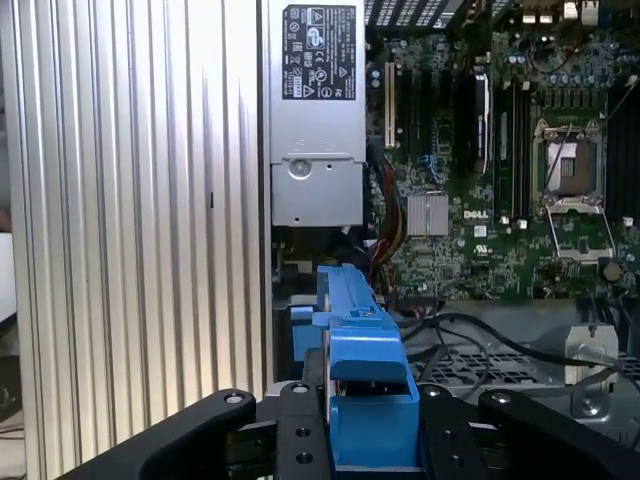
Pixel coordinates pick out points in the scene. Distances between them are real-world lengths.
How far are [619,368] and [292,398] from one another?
1.194 ft

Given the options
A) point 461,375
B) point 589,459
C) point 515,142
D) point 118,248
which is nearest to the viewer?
point 589,459

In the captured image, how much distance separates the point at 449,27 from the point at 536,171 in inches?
7.06

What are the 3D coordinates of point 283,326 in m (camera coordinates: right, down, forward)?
(-0.027, 0.060, 0.294)

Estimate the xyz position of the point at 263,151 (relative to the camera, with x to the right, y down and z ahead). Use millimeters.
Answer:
(-39, -65, 274)

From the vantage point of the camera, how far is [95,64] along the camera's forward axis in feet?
1.443

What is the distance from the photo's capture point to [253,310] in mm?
465

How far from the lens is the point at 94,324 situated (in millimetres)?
450

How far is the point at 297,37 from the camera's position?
0.272 meters

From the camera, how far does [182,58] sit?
0.439m

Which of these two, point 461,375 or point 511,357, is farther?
point 511,357

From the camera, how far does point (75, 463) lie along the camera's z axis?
46.1 cm

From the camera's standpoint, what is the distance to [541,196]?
16.84 inches

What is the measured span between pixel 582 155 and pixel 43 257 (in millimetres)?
614

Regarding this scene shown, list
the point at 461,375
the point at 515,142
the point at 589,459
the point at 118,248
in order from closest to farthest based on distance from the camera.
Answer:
the point at 589,459, the point at 461,375, the point at 515,142, the point at 118,248

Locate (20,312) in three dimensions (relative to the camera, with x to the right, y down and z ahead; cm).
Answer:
(-34.4, 7.7, 45.1)

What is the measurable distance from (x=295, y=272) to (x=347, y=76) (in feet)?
0.492

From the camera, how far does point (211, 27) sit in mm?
438

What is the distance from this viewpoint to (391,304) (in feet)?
1.429

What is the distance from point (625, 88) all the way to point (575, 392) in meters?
0.327

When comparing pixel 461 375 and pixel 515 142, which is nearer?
pixel 461 375

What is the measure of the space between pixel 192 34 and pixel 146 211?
20.4cm
